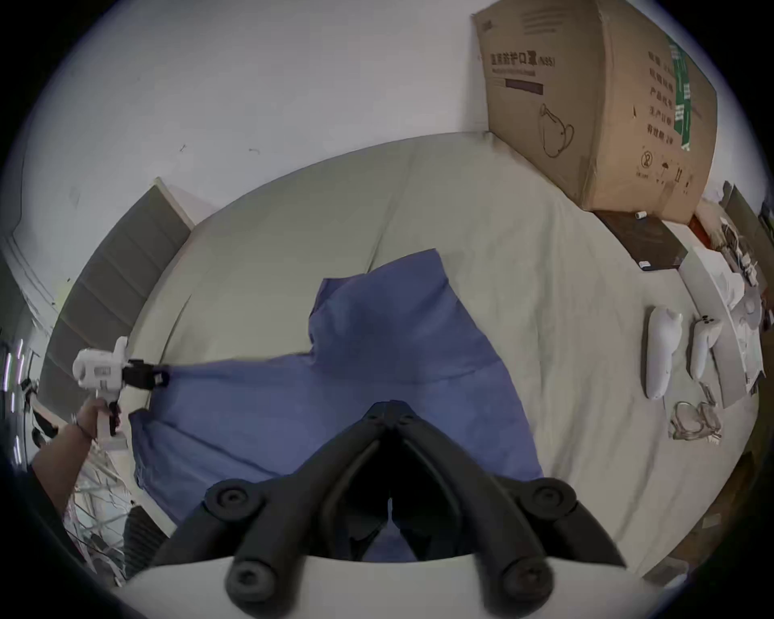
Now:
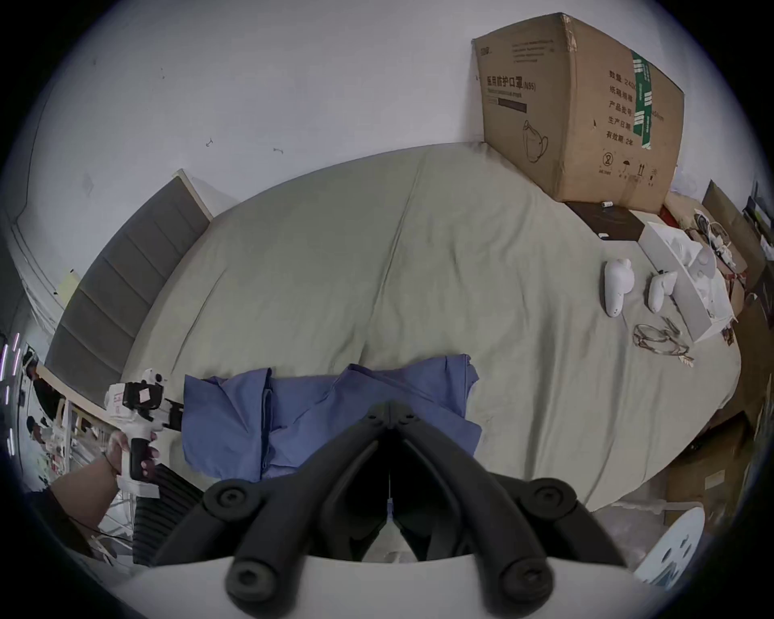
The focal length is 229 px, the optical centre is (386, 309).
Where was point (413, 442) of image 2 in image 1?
on the gripper
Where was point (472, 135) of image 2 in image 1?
[474, 123]
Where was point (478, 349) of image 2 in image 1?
hidden
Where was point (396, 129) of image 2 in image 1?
[385, 118]
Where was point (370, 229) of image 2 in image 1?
[337, 257]
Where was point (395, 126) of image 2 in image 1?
[384, 116]
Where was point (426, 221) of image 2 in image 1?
[411, 244]
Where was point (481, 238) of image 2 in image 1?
[488, 274]
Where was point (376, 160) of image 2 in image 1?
[362, 155]
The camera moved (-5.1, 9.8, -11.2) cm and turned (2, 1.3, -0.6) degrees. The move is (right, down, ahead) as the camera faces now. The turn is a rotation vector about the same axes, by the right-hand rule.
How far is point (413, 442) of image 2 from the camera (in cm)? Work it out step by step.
Same point in image 1: it moves with the camera, so can't triangulate
Estimated depth ≈ 7.1 cm
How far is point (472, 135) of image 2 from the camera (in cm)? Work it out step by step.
Same point in image 1: (474, 123)
Lens distortion: too large to triangulate
Estimated depth ≈ 78.1 cm
